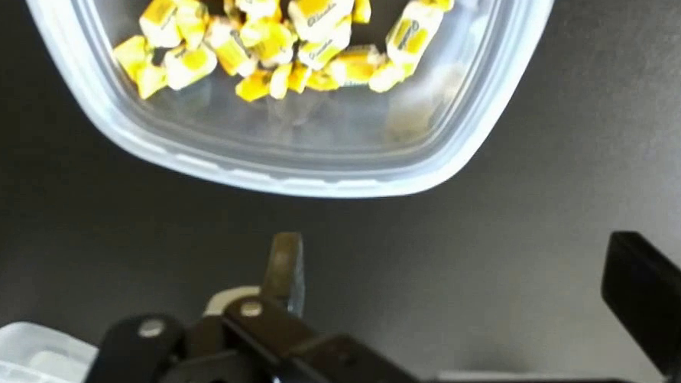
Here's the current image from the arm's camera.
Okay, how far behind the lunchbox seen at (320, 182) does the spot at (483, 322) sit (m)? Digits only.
0.151
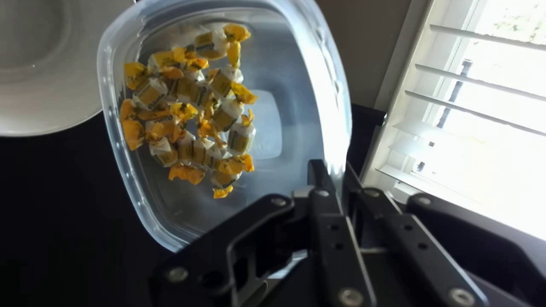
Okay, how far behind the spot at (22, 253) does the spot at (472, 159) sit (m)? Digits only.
0.376
